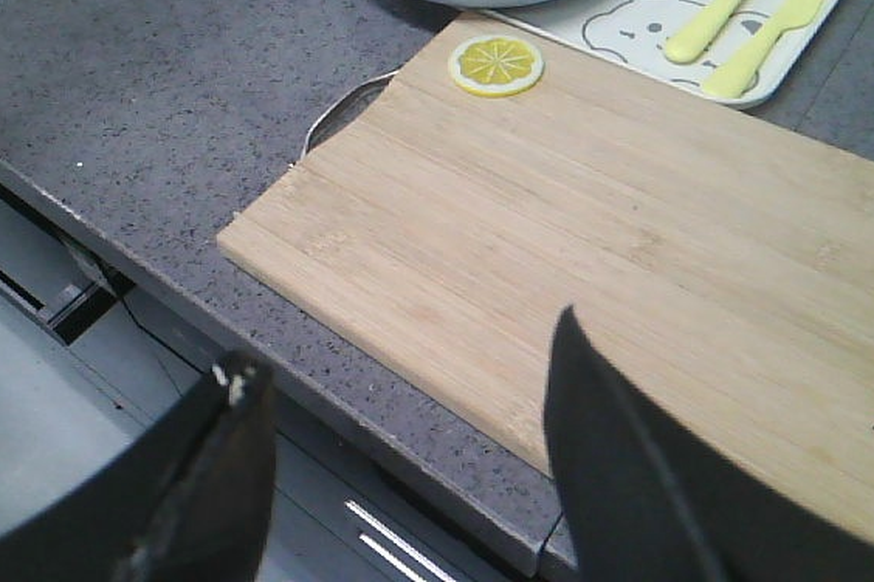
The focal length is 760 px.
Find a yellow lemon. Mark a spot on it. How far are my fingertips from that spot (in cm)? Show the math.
Where the fingertips would meet: at (408, 401), depth ≈ 11.7 cm
Yellow lemon: at (492, 64), depth ≈ 47.3 cm
Forward = object depth − fingertip depth = 47.3 − 11.7 = 35.6 cm
Right of the fingertips ≈ 6.1 cm
Down from the fingertips ≈ -11.1 cm
Total distance = √(forward² + right² + down²) = √(35.6² + 6.1² + (-11.1)²) = 37.8 cm
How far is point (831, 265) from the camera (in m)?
0.36
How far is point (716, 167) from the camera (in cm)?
40.8
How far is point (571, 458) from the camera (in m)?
0.10
